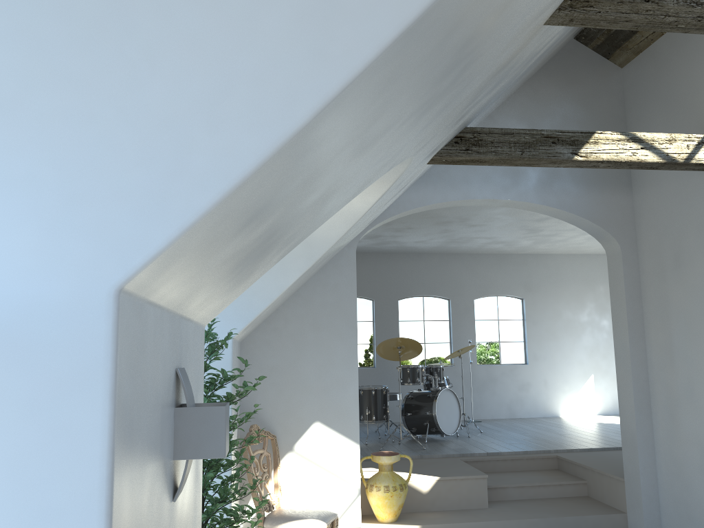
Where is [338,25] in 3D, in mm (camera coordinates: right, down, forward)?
(-21, -381, 975)

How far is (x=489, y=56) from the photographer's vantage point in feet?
6.88

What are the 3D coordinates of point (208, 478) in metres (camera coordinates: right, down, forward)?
(-0.74, 1.11, 3.16)

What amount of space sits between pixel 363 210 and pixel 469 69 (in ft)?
6.41

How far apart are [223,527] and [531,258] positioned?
29.6ft

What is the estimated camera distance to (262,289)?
412cm

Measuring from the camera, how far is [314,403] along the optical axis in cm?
526

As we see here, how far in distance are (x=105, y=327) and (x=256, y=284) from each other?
125 inches

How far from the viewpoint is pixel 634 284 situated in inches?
229

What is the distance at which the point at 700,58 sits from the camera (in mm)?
5021

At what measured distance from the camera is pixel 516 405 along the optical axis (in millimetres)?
10776

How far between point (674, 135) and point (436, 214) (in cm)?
346

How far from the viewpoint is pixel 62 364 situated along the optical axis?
0.93m

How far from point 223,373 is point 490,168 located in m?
3.45

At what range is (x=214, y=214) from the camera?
3.35ft

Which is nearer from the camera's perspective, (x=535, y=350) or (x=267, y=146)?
(x=267, y=146)

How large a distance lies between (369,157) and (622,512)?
5.35 metres

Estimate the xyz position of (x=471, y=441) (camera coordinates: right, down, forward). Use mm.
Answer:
(1602, 2363, 8139)

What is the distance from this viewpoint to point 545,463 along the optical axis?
23.3ft

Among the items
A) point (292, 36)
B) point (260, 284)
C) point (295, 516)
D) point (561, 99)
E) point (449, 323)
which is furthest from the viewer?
point (449, 323)

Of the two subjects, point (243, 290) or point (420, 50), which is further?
point (243, 290)

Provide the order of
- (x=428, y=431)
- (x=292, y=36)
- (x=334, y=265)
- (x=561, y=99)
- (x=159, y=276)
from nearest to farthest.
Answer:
(x=292, y=36), (x=159, y=276), (x=334, y=265), (x=561, y=99), (x=428, y=431)

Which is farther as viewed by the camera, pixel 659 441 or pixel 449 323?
pixel 449 323
